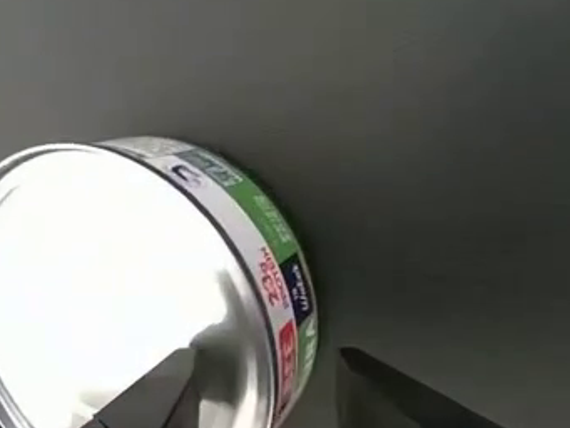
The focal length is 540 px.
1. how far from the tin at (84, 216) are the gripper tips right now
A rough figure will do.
Approximately 5 cm
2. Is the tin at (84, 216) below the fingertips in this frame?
No
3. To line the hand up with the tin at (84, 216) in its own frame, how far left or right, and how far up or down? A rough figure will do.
4 cm to the left, 3 cm up
